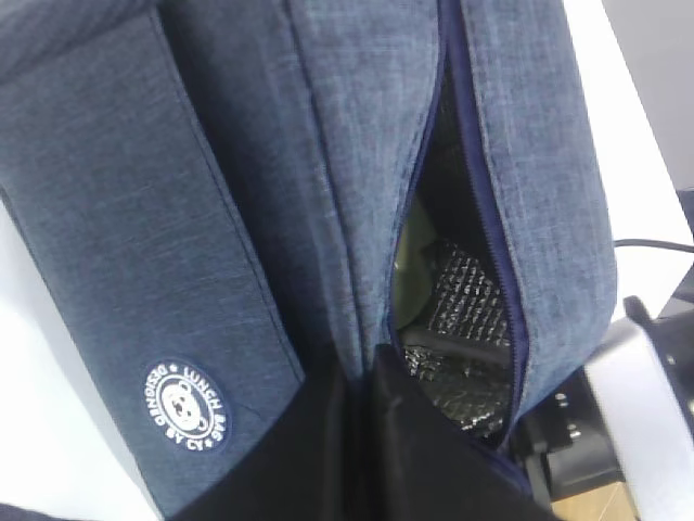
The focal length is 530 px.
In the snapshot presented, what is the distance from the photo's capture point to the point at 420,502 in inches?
2.62

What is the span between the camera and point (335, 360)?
107 millimetres

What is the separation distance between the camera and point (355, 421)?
0.099 meters

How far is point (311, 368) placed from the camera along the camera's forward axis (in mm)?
104

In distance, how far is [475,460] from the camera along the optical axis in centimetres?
7.5

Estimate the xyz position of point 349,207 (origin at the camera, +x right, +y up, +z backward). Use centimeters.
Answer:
(0.0, 0.7, -10.4)

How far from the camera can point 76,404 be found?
20.0 cm

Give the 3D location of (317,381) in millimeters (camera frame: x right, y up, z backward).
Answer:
(-6, -25, -98)

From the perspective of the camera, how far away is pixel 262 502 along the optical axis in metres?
0.064

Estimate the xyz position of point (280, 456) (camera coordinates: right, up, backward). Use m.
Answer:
(-0.009, -0.030, -0.075)

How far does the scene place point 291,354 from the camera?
0.124m

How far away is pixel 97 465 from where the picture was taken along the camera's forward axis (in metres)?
0.201
